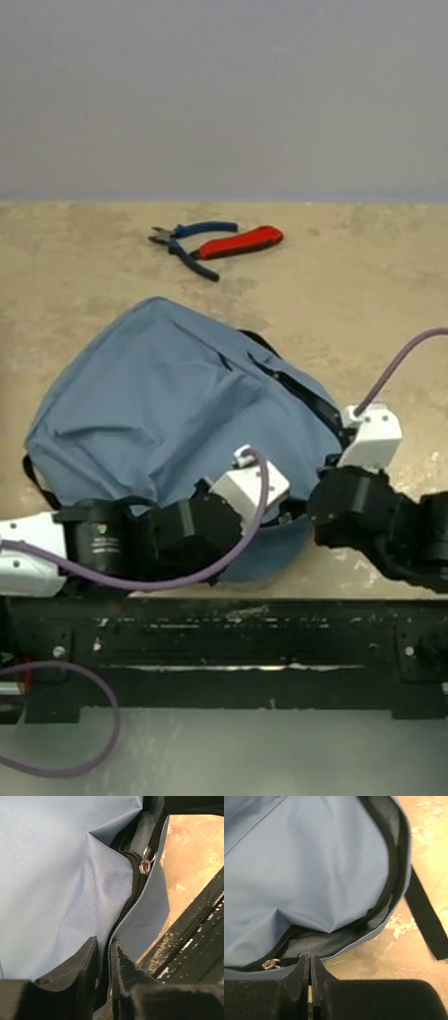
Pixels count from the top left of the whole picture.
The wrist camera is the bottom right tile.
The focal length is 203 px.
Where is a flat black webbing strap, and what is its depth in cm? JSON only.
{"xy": [429, 920], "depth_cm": 24.9}
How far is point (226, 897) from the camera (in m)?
0.24
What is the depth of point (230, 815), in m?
0.22
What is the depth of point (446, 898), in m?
0.25
